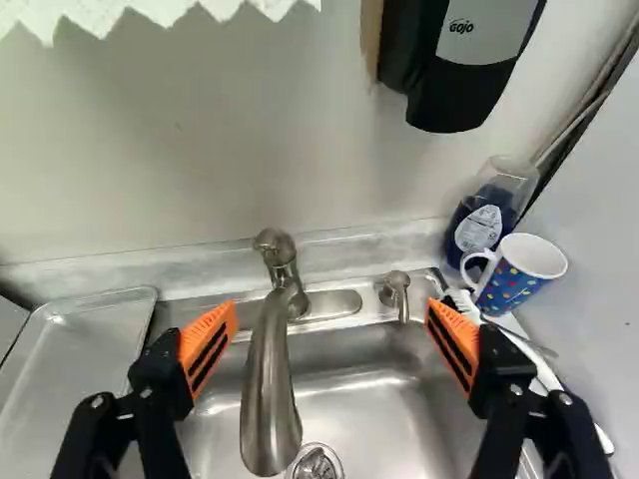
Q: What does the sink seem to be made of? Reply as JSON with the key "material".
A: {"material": "stainless steel"}
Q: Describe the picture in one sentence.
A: Two orange-and-black gripper fingers reach over a metal sink with a faucet, with a spotted mug and a bottle of blue liquid at the right, a metal tray at the left and a black GOJO dispenser on the wall above.
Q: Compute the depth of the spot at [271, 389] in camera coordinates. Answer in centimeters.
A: 19.0 centimetres
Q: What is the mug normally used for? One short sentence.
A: It is normally used for drinking beverages such as coffee or tea.
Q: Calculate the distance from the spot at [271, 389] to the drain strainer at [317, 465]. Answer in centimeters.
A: 41.9 centimetres
